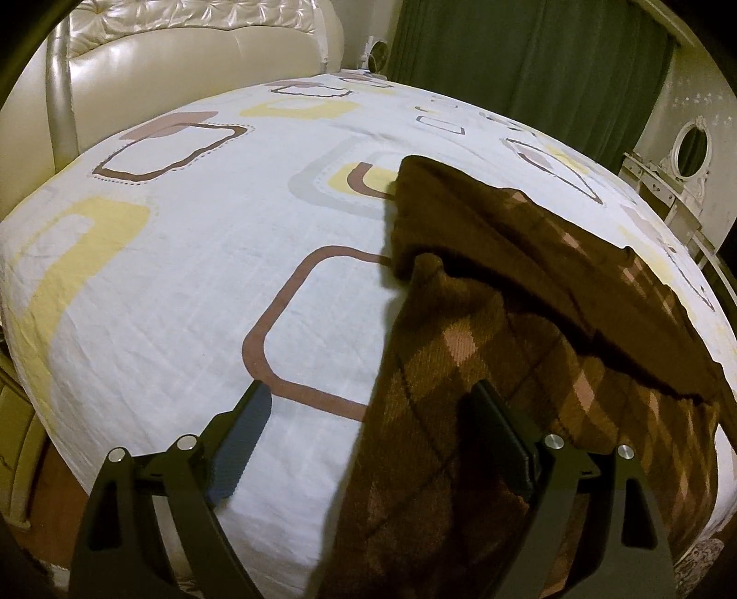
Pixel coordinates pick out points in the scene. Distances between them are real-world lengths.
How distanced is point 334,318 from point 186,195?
0.183m

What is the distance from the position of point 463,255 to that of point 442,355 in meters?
0.061

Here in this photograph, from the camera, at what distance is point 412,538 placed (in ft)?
0.230

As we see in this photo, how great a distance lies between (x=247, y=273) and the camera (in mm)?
144

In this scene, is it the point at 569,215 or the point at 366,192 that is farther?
the point at 569,215

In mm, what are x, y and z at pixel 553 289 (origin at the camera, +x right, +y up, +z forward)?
(118, 13, 153)

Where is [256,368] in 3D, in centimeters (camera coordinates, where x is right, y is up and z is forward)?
(-4.7, -2.5, 11.0)

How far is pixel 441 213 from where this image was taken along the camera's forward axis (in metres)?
0.178

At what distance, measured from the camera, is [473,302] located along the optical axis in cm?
13.6

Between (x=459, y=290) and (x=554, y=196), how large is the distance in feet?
1.111

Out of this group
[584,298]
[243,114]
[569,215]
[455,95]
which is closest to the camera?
[584,298]

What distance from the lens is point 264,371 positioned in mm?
110

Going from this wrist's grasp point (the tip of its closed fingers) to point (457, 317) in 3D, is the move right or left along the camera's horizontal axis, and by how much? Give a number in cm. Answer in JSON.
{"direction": "right", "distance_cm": 4.2}

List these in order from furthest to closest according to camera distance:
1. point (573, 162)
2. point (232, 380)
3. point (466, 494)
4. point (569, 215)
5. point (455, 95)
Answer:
point (455, 95), point (573, 162), point (569, 215), point (232, 380), point (466, 494)

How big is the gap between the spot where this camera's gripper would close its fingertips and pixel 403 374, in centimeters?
2.4

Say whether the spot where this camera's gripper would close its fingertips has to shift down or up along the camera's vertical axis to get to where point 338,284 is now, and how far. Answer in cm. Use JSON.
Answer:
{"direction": "up", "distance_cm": 4.7}

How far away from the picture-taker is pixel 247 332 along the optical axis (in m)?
0.120

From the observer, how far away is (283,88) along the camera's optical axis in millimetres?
615

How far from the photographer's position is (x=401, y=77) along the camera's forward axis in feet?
6.456

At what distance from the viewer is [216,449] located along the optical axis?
64mm

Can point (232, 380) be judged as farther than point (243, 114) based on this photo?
No

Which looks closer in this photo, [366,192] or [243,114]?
[366,192]

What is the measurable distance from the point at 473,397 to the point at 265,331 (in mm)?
94

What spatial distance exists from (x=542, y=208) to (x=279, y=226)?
282 mm

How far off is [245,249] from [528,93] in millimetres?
2859

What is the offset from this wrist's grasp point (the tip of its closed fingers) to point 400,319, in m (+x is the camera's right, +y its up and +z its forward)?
(0.015, 0.030, 0.001)

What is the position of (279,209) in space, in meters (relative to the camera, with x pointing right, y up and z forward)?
(-0.065, 0.072, 0.189)
